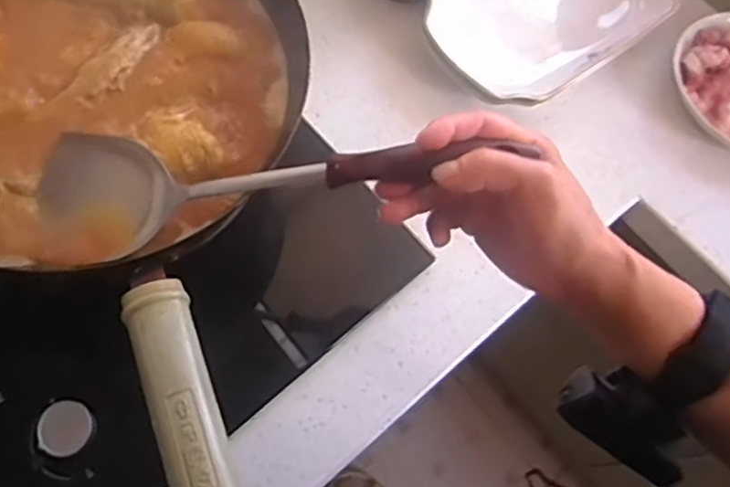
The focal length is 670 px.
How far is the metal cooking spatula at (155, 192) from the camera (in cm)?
43.0
